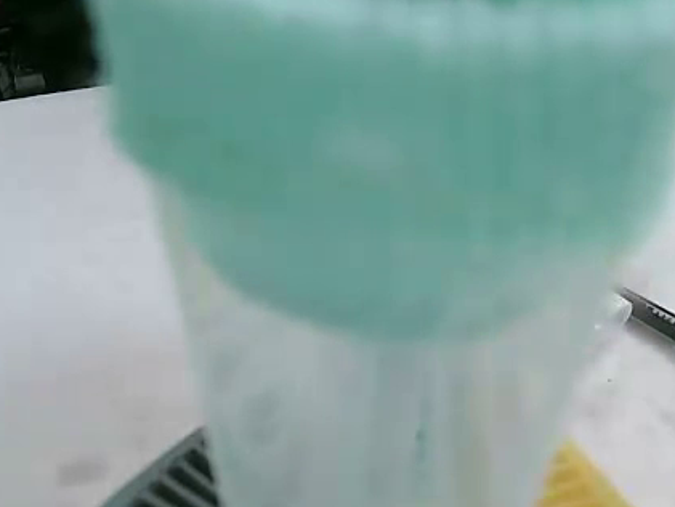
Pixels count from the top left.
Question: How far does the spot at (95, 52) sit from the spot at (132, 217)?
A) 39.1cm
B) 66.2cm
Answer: A

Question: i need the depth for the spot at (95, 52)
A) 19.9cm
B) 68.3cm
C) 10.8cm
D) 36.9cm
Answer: B

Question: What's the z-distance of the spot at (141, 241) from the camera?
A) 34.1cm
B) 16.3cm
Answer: A

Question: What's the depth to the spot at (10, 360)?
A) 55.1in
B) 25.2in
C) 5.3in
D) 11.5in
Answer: D

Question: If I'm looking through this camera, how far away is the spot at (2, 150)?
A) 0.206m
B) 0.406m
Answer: B

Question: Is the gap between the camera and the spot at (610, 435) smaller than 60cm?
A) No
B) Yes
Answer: B

